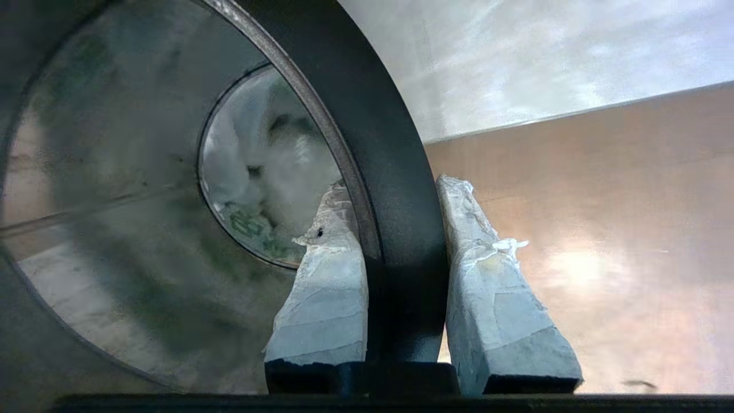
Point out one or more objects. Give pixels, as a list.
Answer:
- trash bag (263, 189)

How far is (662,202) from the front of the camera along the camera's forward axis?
0.578 m

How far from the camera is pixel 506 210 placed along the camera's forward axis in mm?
619

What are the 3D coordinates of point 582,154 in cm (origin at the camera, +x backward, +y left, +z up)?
(-57.9, -33.8, 8.5)

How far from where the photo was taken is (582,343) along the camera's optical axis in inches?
25.71

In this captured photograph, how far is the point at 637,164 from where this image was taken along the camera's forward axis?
56.7 centimetres

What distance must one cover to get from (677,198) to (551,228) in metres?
0.192

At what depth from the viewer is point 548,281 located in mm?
652

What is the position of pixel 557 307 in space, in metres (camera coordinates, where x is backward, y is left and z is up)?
(-0.668, -0.343, -0.181)

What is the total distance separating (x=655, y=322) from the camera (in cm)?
62.4

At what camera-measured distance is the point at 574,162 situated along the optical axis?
0.581m

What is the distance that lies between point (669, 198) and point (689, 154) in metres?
0.072

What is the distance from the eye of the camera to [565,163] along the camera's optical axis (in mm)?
584
